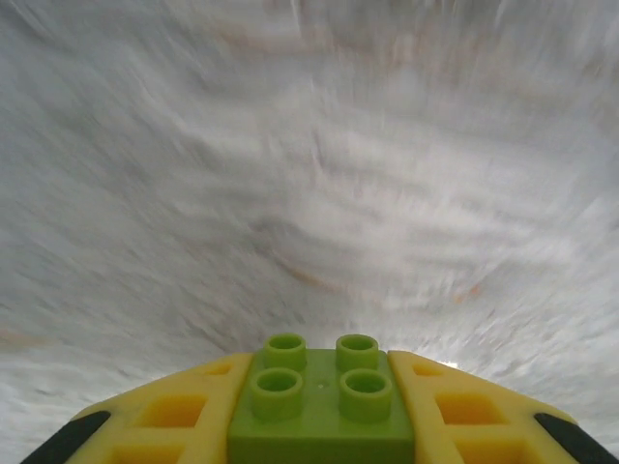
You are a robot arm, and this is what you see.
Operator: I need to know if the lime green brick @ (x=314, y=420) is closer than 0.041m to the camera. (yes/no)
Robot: no
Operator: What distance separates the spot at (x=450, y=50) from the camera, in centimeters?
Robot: 13.4cm
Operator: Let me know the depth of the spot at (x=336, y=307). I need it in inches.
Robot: 5.2in
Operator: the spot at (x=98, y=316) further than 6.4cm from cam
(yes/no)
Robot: yes
